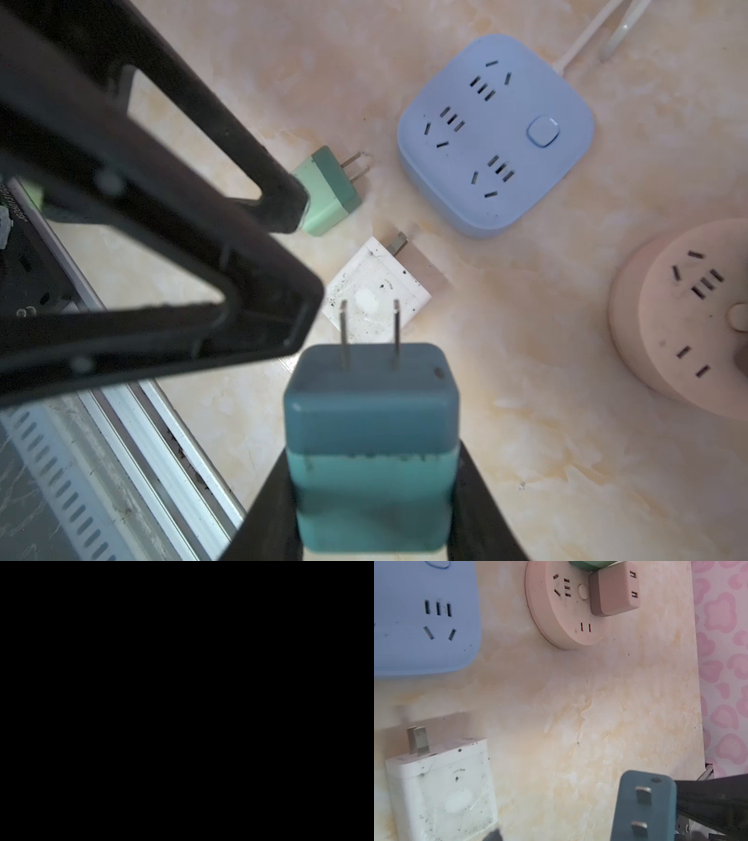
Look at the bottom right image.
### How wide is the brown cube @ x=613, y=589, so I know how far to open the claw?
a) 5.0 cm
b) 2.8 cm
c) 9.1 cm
a)

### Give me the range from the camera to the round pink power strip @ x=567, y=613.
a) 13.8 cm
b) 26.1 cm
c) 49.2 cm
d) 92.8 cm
b)

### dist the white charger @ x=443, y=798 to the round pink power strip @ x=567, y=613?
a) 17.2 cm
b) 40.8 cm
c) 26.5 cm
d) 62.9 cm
a)

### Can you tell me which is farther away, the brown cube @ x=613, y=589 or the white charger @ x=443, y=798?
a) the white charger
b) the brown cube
b)

